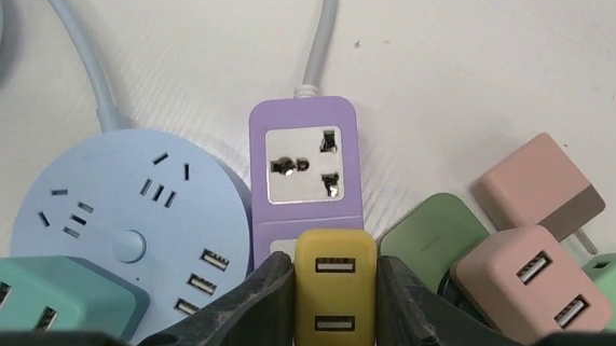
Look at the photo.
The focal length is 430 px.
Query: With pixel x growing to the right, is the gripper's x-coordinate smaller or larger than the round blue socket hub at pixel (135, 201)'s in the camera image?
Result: Larger
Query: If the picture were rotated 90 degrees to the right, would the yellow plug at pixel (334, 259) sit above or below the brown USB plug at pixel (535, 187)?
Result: Above
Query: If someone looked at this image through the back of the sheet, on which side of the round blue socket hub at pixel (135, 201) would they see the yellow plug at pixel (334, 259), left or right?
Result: Left
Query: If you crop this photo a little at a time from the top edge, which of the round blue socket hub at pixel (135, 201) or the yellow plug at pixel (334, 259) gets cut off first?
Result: The round blue socket hub
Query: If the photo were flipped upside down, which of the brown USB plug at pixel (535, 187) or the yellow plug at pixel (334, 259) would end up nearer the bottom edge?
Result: The brown USB plug
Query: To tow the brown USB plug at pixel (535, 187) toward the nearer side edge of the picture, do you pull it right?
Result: Yes
